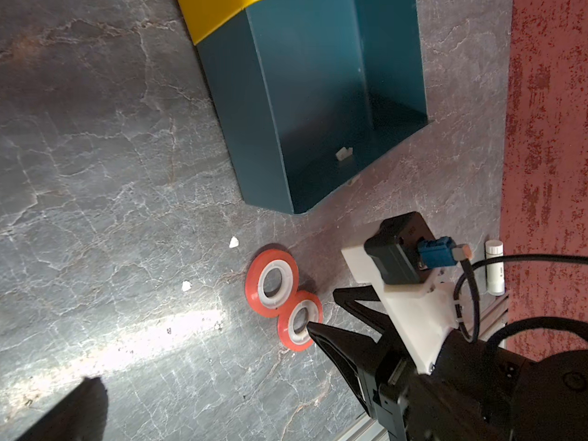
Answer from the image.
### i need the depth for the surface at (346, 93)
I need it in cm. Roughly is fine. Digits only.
32

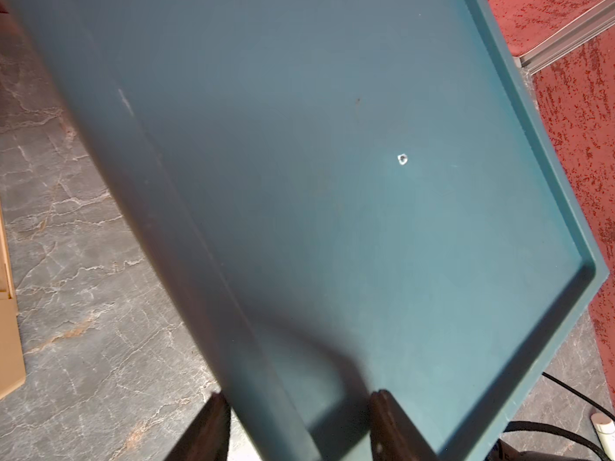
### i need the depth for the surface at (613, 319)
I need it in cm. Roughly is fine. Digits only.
56

